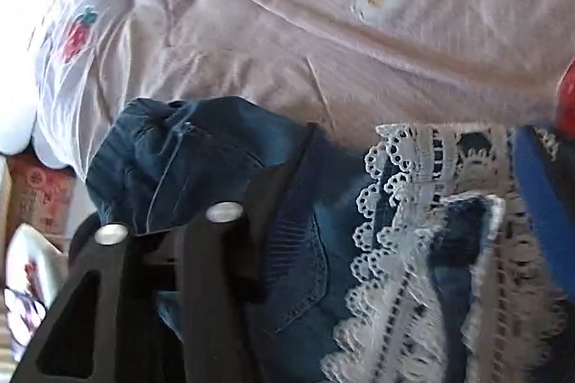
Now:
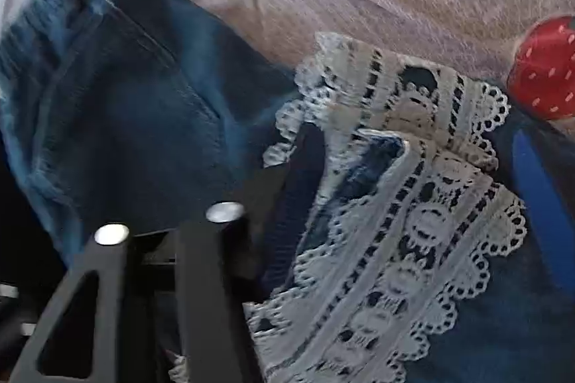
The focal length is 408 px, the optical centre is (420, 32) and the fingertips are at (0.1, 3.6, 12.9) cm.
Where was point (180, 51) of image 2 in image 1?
[261, 154]
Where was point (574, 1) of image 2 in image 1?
out of view
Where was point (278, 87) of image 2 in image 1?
[354, 169]
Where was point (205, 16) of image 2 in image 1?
[277, 119]
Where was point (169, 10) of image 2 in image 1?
[242, 119]
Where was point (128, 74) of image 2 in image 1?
[219, 183]
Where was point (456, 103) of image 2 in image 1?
[509, 154]
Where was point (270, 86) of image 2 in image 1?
[348, 170]
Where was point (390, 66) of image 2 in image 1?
[449, 140]
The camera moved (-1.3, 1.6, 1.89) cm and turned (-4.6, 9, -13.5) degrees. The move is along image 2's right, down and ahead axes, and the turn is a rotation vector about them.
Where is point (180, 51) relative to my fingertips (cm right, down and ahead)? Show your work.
Same point in image 1: (261, 154)
Lens distortion: too large to triangulate
Estimated depth ≈ 16.4 cm
Right of the camera ≈ -11.1 cm
Down from the camera ≈ 0.9 cm
From the fingertips = (right, down, depth) − fingertips = (-11.1, 0.9, 16.4) − (0.1, 3.6, 12.9) = (-11.2, -2.7, 3.5) cm
Would closing now pinch that exact spot? no
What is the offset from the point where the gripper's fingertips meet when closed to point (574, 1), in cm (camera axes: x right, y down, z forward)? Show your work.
Same point in image 1: out of view, so can't triangulate
Estimated depth ≈ 19.8 cm
Right of the camera ≈ 7.9 cm
Down from the camera ≈ -1.6 cm
From the fingertips = (right, down, depth) − fingertips = (7.9, -1.6, 19.8) − (0.1, 3.6, 12.9) = (7.8, -5.2, 6.9) cm
Would closing now pinch that exact spot? no
